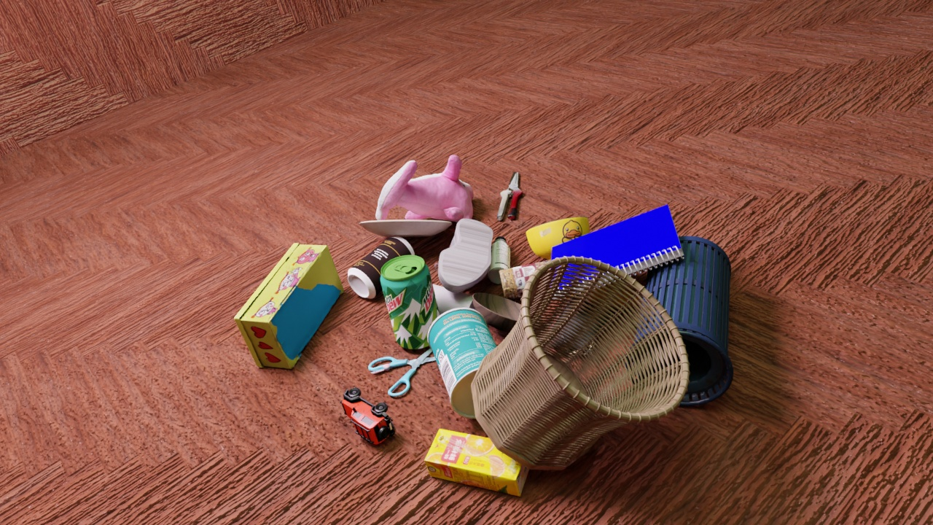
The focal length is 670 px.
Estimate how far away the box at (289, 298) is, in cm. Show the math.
Opposite edges: (331, 256), (252, 357)
Actual span ≈ 23.2 cm
Span in pixels = √((331 − 252)² + (357 − 256)²) = 128 px
Distance = focal length × actual span / span in pixels = 670 × 23.2 / 128 = 121.4 cm
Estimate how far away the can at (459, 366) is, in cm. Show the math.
Opposite edges: (438, 316), (474, 417)
Actual span ≈ 16.4 cm
Span in pixels = √((474 − 438)² + (417 − 316)²) = 107 px
Distance = focal length × actual span / span in pixels = 670 × 16.4 / 107 = 102.7 cm
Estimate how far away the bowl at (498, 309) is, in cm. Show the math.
Opposite edges: (471, 302), (517, 319)
Actual span ≈ 8.2 cm
Span in pixels = √((517 − 471)² + (319 − 302)²) = 49 px
Distance = focal length × actual span / span in pixels = 670 × 8.2 / 49 = 112.1 cm
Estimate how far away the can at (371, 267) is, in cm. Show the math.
Opposite edges: (353, 291), (409, 242)
Actual span ≈ 14.3 cm
Span in pixels = √((409 − 353)² + (291 − 242)²) = 74 px
Distance = focal length × actual span / span in pixels = 670 × 14.3 / 74 = 129.5 cm
